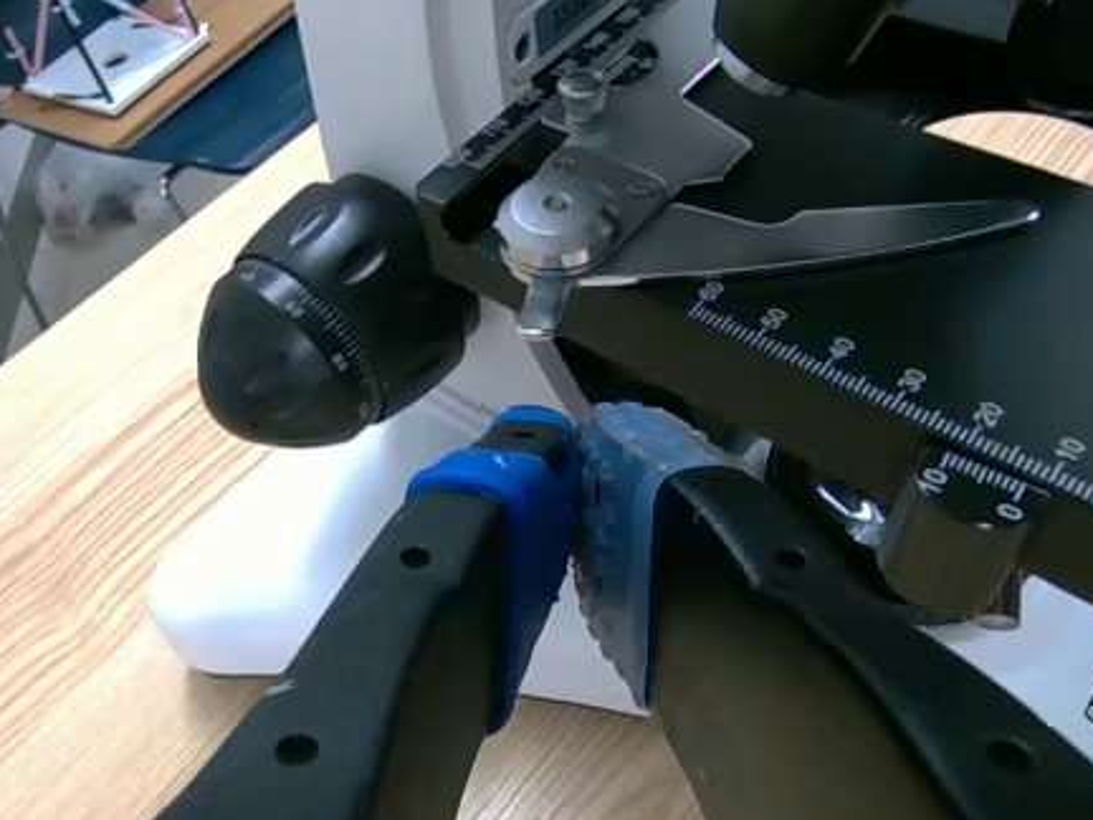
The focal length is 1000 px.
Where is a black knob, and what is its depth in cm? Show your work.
Location: (332, 327)
Opposite edges: (260, 228), (382, 418)
Size in the image = sqrt((382 - 260)**2 + (418 - 228)**2) = 226 px
Actual size ~ 4.9 cm
Distance = focal length * actual size / size in the image = 1000 * 4.9 / 226 = 21.7 cm
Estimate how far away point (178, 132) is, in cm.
101.3
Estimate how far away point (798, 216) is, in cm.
14.6
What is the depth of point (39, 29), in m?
1.074
